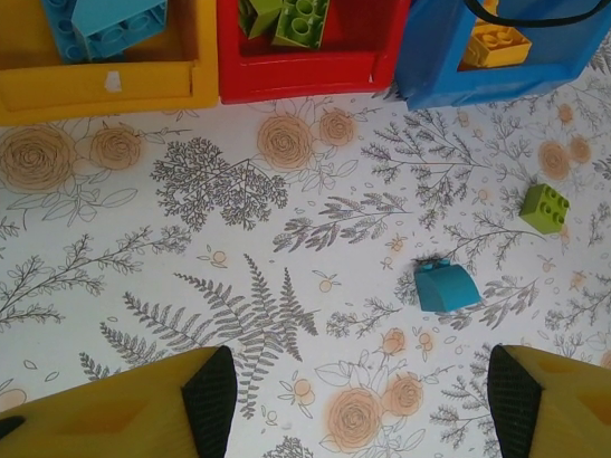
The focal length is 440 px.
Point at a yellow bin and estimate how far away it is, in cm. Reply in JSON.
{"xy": [93, 89], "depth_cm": 22.7}
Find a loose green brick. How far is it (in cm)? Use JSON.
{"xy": [545, 208], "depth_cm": 36.9}
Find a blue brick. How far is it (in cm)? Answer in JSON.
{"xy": [445, 286], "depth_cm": 30.6}
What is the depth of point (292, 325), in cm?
28.6
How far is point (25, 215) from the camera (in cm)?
23.7
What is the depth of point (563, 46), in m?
0.353
